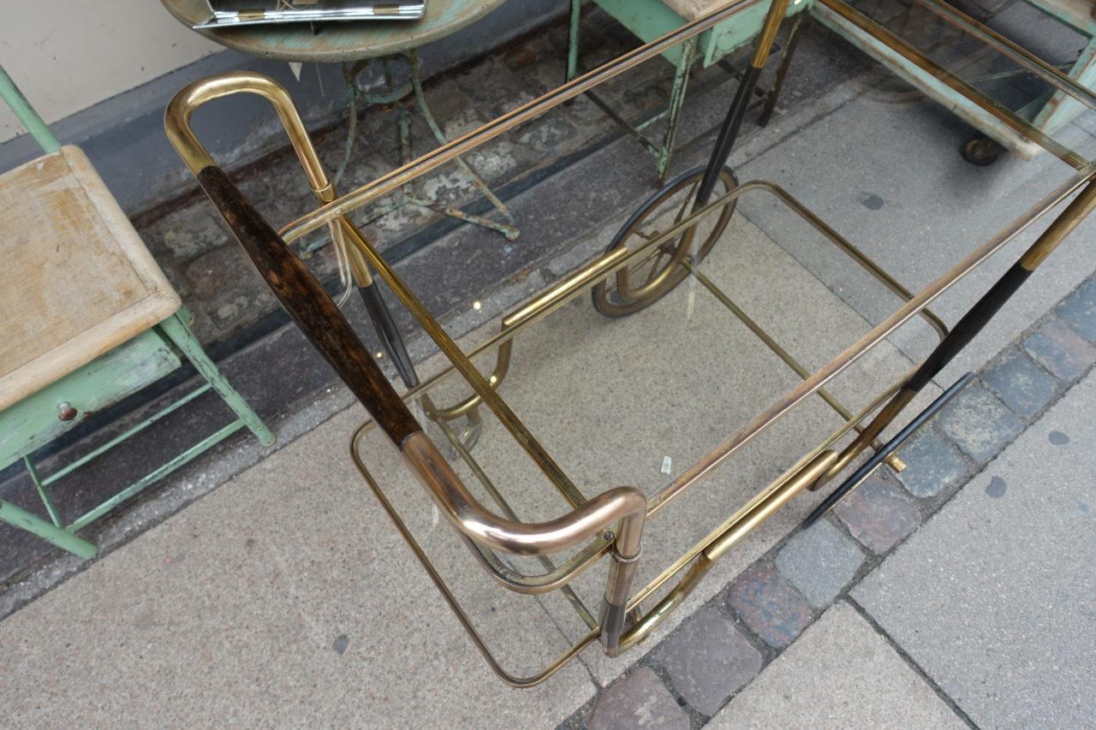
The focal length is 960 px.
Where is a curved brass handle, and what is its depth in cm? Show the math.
Location: (375, 381)
Edge pixels: (169, 104), (621, 631)
Size in pixels = sqrt((621 - 169)**2 + (631 - 104)**2) = 694 px
Physical size ~ 57.6 cm
Distance = focal length * physical size / size in pixels = 960 * 57.6 / 694 = 79.7 cm
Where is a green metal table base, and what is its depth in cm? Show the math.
Location: (406, 145)
Edge pixels: (351, 65), (509, 240)
Size in pixels = sqrt((509 - 351)**2 + (240 - 65)**2) = 236 px
Physical size ~ 46.5 cm
Distance = focal length * physical size / size in pixels = 960 * 46.5 / 236 = 189.2 cm
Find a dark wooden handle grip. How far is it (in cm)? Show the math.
Location: (309, 307)
Edge pixels: (204, 169), (408, 434)
Size in pixels = sqrt((408 - 204)**2 + (434 - 169)**2) = 334 px
Physical size ~ 28.0 cm
Distance = focal length * physical size / size in pixels = 960 * 28.0 / 334 = 80.5 cm
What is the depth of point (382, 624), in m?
1.509
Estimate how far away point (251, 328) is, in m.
1.832
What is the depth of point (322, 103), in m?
2.091
